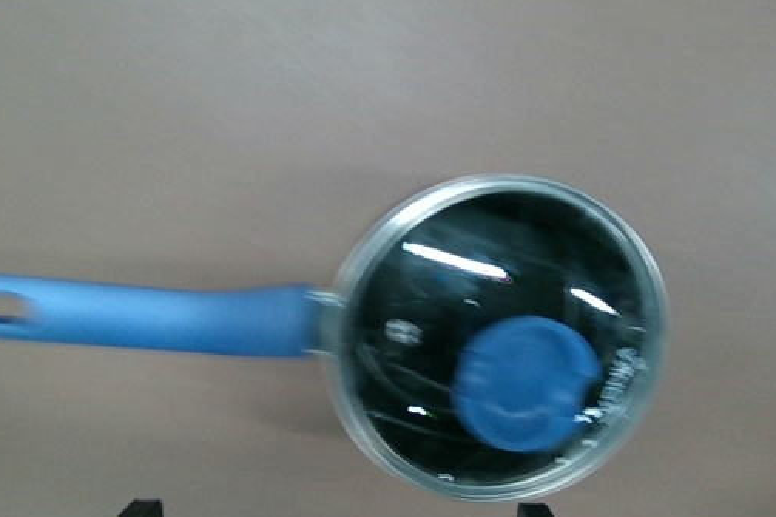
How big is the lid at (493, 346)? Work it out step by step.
Real span ~ 17.0 cm
Opposite edges: (463, 497), (527, 178)
Span in pixels = sqrt((527 - 463)**2 + (497 - 178)**2) = 325 px
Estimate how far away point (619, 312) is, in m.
0.297
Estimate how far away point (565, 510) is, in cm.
42.2
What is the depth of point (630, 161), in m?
0.371
